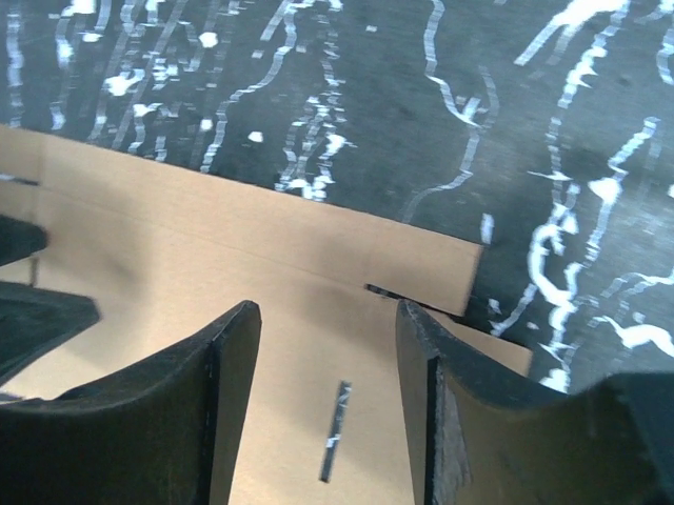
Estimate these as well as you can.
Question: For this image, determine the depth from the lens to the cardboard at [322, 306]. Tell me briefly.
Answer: Depth: 19.1 cm.

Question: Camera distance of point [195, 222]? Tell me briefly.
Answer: I'd say 21.3 cm.

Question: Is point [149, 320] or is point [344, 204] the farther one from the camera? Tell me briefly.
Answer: Point [149, 320], it's more distant.

